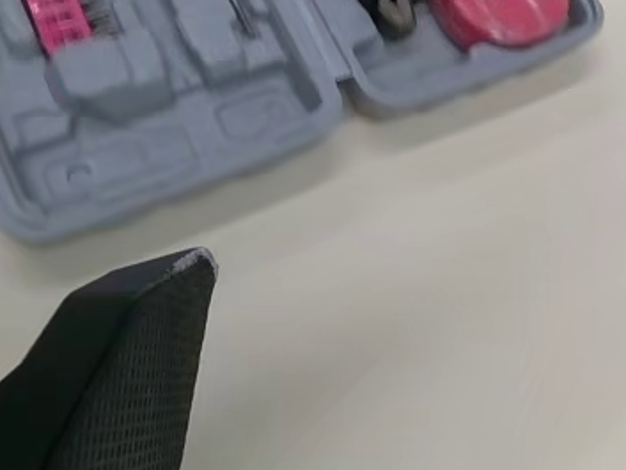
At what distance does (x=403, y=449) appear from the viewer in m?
0.230

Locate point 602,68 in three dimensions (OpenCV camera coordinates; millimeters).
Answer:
(127, -73, 291)

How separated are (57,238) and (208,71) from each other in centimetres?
7.6

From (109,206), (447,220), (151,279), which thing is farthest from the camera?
(447,220)

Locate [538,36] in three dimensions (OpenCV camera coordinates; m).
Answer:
(0.091, -0.080, 0.271)

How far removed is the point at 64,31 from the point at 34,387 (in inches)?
7.97

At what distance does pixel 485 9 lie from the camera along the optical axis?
269mm

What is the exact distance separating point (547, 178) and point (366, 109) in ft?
0.254

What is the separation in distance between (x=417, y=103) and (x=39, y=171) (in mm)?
132

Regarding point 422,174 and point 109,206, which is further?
point 422,174

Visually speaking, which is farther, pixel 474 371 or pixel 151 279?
pixel 474 371

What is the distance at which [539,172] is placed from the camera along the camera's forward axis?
270mm

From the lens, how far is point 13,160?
23.6 cm

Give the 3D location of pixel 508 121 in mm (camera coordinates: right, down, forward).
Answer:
(79, -46, 274)

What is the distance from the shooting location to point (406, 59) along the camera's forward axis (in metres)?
0.272

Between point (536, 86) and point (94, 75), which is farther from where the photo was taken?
point (536, 86)

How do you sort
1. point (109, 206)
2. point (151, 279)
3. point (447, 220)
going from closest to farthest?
point (151, 279) → point (109, 206) → point (447, 220)

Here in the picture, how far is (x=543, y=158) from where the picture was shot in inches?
10.70

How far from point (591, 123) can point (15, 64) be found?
0.220m

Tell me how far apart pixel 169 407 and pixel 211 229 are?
0.518 feet

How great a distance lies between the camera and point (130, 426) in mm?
76

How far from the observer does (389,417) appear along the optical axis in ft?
0.763

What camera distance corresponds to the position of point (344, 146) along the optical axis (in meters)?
0.259
